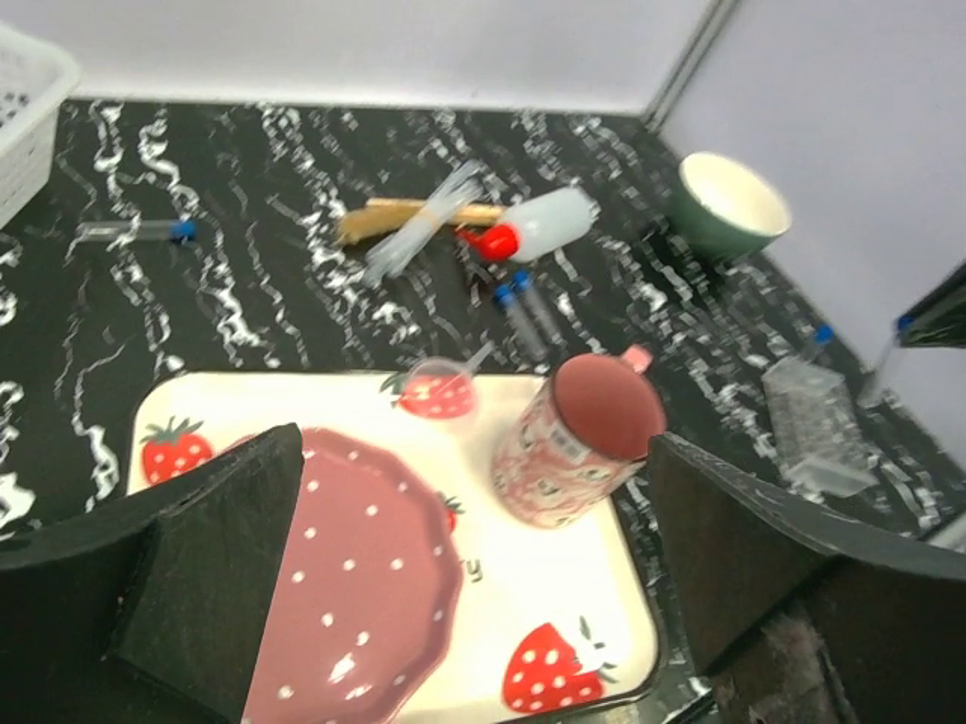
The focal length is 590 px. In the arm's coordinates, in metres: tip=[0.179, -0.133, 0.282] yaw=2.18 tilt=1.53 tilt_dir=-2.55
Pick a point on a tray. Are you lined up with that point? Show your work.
Tray: pixel (548, 595)
Going straight down, the gripper lands at: (343, 658)
Offset right in the image ≈ 0.140 m
Offset up in the image ≈ 0.054 m
Image right, in the arm's axes = (cos(yaw), sin(yaw)) = (cos(2.18), sin(2.18)) = (-0.572, 0.820)
Image up, in the arm's axes = (-sin(yaw), cos(yaw)) = (-0.820, -0.572)
Move = offset right × image right + offset up × image up = 0.140 × (-0.572, 0.820) + 0.054 × (-0.820, -0.572) = (-0.124, 0.084) m
Target = tip + move = (0.179, -0.133) + (-0.124, 0.084) = (0.055, -0.049) m
Distance to move = √((-0.124)² + 0.084²) = 0.150 m
Lined up (within 0.02 m)? 0.150 ≥ 0.02, so no
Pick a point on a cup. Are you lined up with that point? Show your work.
Cup: pixel (578, 441)
Going straight down, the gripper lands at: (343, 658)
Offset right in the image ≈ 0.112 m
Offset up in the image ≈ 0.111 m
Image right, in the arm's axes = (cos(yaw), sin(yaw)) = (cos(2.18), sin(2.18)) = (-0.572, 0.820)
Image up, in the arm's axes = (-sin(yaw), cos(yaw)) = (-0.820, -0.572)
Move = offset right × image right + offset up × image up = 0.112 × (-0.572, 0.820) + 0.111 × (-0.820, -0.572) = (-0.155, 0.028) m
Target = tip + move = (0.179, -0.133) + (-0.155, 0.028) = (0.024, -0.105) m
Distance to move = √((-0.155)² + 0.028²) = 0.158 m
Lined up (within 0.02 m)? 0.158 ≥ 0.02, so no
